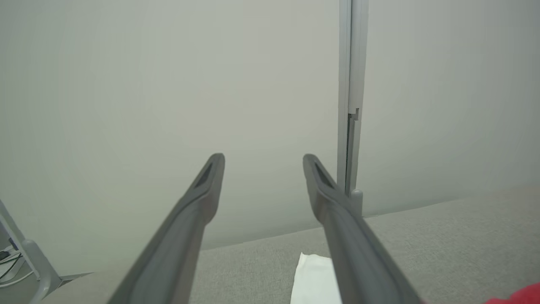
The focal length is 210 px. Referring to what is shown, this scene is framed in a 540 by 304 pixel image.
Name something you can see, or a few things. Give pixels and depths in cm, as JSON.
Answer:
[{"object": "white sleeve", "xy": [314, 278], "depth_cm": 27.6}]

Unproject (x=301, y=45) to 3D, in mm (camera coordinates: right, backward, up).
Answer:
(78, -502, 246)

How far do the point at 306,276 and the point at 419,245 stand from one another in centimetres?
18.2

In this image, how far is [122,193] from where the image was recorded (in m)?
0.60

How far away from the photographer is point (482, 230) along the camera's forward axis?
1.037ft

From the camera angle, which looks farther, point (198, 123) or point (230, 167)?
point (230, 167)

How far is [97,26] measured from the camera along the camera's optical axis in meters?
0.44

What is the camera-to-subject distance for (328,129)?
1.928 ft

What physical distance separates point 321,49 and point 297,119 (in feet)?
0.61

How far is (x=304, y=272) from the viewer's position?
0.948 feet

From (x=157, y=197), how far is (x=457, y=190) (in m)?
1.02

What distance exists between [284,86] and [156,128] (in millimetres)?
354

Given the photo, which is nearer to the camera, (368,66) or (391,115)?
(368,66)

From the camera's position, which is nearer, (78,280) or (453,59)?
(78,280)

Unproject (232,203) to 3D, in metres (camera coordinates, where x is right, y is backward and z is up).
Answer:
(-0.117, -0.647, -0.180)

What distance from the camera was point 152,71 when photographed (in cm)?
49.0

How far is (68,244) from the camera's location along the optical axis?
647mm

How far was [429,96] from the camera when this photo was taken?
0.58 m
